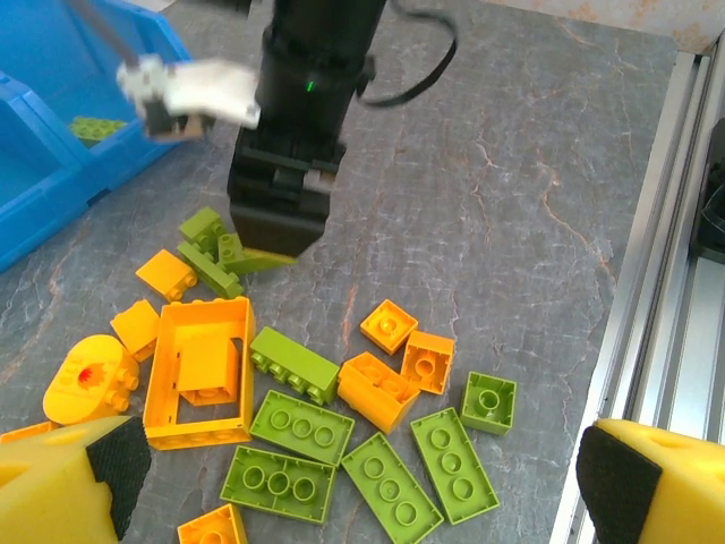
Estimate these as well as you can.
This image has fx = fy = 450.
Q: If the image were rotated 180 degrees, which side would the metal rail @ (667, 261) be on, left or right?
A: Left.
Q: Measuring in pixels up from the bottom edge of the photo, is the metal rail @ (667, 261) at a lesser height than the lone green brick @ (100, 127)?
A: Yes.
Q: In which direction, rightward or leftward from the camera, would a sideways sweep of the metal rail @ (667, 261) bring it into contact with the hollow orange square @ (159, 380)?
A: Leftward.
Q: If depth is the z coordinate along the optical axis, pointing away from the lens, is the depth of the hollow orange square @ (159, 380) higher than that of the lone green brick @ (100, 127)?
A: No.
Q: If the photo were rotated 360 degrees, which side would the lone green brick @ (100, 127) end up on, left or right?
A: Left.
